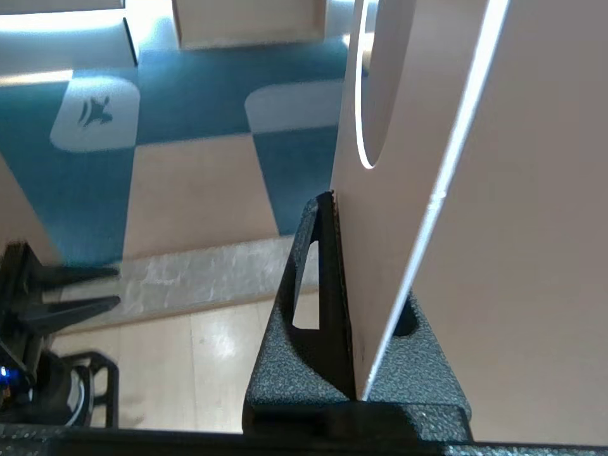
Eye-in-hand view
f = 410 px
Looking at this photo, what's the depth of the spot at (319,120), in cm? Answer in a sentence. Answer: The spot at (319,120) lies at roughly 188.9 cm from the camera.
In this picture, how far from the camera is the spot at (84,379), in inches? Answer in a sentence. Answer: The spot at (84,379) has a depth from the camera of 19.4 in.
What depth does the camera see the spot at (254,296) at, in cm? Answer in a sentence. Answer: The depth of the spot at (254,296) is 122.6 cm.
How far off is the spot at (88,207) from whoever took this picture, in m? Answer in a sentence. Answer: The range from the camera to the spot at (88,207) is 1.490 m.
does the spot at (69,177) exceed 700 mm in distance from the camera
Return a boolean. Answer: true
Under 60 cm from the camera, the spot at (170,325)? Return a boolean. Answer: false
